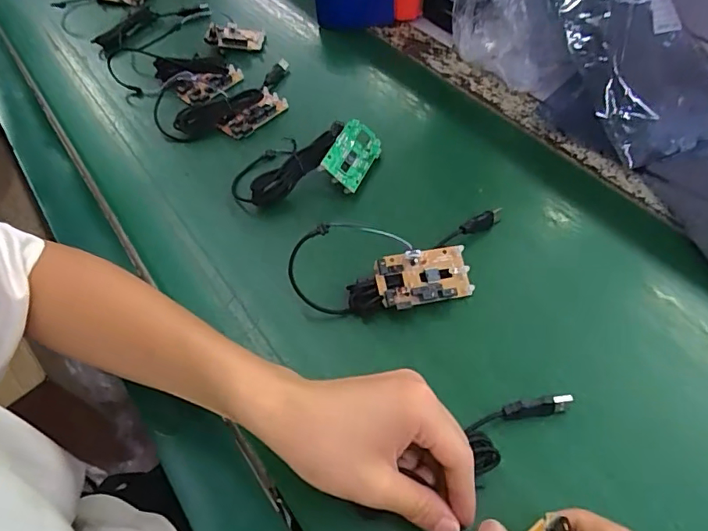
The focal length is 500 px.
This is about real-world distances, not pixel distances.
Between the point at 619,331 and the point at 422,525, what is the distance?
0.746 feet

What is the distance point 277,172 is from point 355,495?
0.32 metres

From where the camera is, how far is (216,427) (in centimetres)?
37.4

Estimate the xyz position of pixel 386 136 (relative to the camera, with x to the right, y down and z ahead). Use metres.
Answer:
(0.041, -0.163, 0.634)

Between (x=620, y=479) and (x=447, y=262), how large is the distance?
0.20 m

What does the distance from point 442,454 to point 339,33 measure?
61.0 centimetres

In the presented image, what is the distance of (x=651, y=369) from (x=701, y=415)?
4.2 cm

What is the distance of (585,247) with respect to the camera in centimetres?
44.8

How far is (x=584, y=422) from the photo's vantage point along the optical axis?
1.250 ft

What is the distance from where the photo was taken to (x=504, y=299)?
43.3cm

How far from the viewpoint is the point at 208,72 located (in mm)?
640

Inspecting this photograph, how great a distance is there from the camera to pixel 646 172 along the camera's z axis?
19.76 inches

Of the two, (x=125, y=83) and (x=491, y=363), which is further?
(x=125, y=83)

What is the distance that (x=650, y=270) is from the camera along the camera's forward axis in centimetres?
43.5

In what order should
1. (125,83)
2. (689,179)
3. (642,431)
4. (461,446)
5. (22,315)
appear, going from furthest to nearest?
(125,83) > (689,179) > (642,431) > (22,315) > (461,446)

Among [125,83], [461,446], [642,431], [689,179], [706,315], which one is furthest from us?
[125,83]

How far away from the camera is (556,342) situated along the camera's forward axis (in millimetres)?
411

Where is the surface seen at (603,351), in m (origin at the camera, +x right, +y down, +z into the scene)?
(0.196, 0.067, 0.403)

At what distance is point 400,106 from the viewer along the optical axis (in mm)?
628

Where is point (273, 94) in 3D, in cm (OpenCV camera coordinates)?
(-9.8, -20.8, 60.7)

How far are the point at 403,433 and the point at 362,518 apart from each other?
0.311ft

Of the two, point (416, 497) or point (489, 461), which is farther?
point (489, 461)
